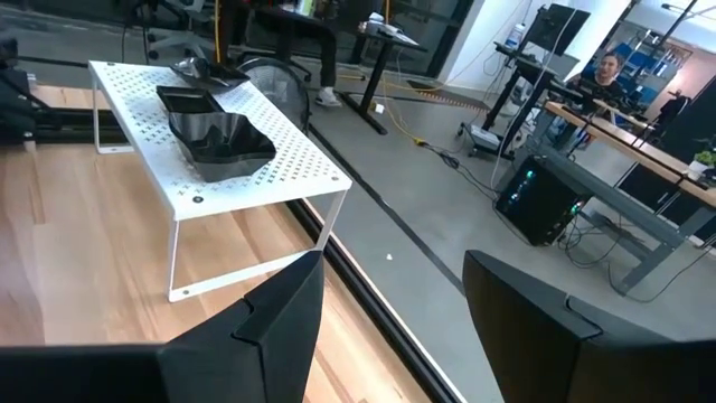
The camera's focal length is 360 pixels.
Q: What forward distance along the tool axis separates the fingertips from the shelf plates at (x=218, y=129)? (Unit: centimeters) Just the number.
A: 31.5
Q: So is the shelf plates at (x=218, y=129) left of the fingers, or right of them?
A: left
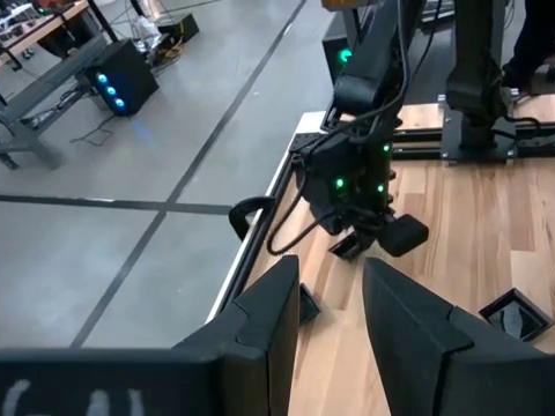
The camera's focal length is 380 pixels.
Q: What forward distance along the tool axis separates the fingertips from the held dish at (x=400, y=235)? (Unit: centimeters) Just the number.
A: 33.6
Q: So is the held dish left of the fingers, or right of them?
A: right
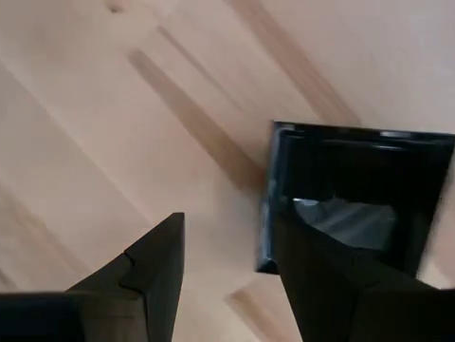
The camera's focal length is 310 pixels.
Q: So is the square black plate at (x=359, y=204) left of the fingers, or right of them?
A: right
